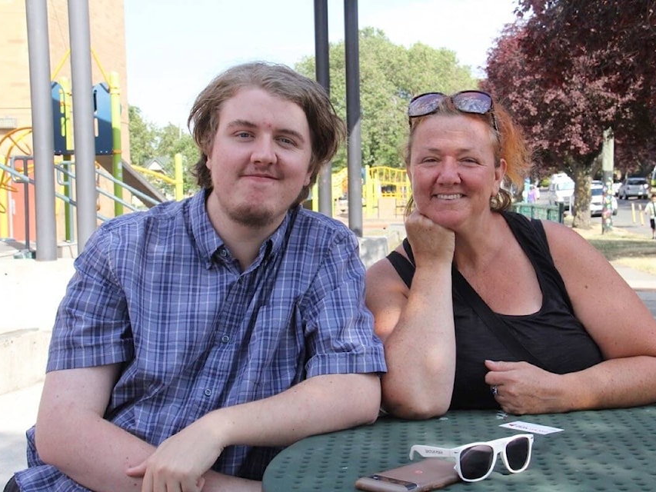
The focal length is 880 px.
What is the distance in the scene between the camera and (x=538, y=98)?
2267cm

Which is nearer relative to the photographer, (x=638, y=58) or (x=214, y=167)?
(x=214, y=167)

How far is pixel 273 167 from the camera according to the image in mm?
2148

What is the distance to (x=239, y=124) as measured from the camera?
2166mm

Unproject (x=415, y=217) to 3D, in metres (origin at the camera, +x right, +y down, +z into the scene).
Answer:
(0.25, -0.08, 2.46)

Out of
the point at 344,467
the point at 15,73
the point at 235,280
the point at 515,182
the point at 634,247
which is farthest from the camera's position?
the point at 634,247

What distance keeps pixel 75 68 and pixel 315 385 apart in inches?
200

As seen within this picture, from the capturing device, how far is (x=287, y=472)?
174 cm

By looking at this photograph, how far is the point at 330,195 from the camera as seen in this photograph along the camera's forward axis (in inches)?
418

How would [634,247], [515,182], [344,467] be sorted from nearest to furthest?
1. [344,467]
2. [515,182]
3. [634,247]

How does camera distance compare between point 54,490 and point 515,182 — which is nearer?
point 54,490

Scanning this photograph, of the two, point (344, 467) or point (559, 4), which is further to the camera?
point (559, 4)

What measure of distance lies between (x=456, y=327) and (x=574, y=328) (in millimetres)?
339

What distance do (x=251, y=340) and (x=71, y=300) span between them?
17.2 inches

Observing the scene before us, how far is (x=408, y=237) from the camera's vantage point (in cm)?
246

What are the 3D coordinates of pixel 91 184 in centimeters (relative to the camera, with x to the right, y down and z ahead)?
(-174, -46, 650)

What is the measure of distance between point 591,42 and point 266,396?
19.5 ft

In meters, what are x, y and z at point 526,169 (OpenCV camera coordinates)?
(0.64, -0.25, 2.82)

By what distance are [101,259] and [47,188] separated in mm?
4602

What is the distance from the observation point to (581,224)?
27342 millimetres

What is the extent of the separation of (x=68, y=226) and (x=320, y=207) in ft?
9.42

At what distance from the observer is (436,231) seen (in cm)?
242

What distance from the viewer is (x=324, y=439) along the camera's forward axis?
2008mm
